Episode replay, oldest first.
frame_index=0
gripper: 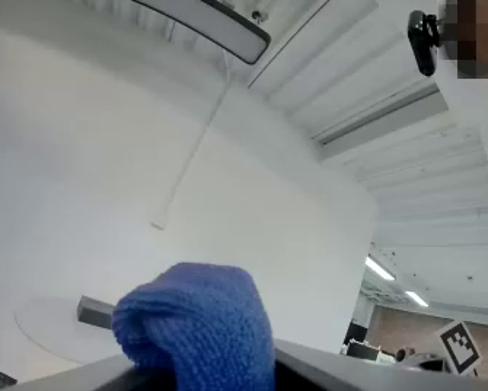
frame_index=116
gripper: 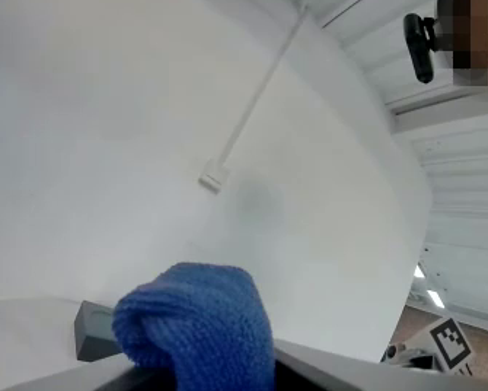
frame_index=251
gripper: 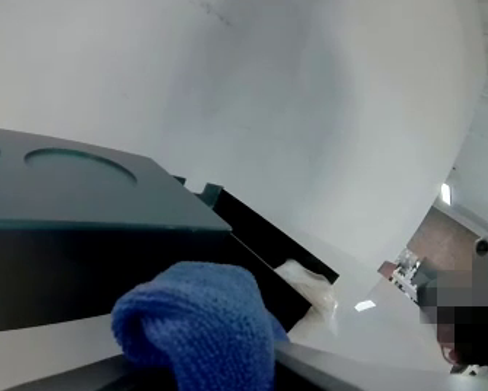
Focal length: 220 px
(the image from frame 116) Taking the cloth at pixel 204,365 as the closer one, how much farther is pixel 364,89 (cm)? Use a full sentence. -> With the cloth at pixel 204,365 set to zero depth, pixel 364,89 sits at 133.6 cm.
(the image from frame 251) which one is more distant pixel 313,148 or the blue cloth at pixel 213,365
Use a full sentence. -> Of pixel 313,148 and the blue cloth at pixel 213,365, the one sitting further away is pixel 313,148.
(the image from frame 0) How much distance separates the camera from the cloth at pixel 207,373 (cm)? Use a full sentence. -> The picture puts the cloth at pixel 207,373 at a depth of 6.1 cm.
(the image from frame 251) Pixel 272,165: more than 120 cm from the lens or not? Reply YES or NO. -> NO.
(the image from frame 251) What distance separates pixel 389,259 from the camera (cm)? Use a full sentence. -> The depth of pixel 389,259 is 143.4 cm.
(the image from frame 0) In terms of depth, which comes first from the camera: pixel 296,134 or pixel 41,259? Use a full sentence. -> Of pixel 296,134 and pixel 41,259, the shallower in depth is pixel 41,259.
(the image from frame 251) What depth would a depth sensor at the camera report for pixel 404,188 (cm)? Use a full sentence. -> Pixel 404,188 is at a depth of 101.0 cm.
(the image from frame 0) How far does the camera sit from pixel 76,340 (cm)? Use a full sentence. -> Looking through the camera, pixel 76,340 is about 50.9 cm away.
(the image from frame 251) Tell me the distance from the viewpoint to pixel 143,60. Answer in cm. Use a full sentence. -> The camera's distance to pixel 143,60 comes out to 30.3 cm.
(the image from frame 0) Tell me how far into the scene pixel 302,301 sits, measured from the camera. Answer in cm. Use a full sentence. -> Pixel 302,301 sits 160.5 cm from the camera.
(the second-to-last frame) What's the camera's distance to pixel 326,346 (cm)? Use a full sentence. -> In camera coordinates, pixel 326,346 has a depth of 108.7 cm.
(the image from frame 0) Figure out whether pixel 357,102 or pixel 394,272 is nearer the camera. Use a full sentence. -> Of the two, pixel 394,272 and pixel 357,102, the one nearest the camera is pixel 357,102.
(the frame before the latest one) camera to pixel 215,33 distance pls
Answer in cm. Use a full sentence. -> The distance from the camera to pixel 215,33 is 89.3 cm.
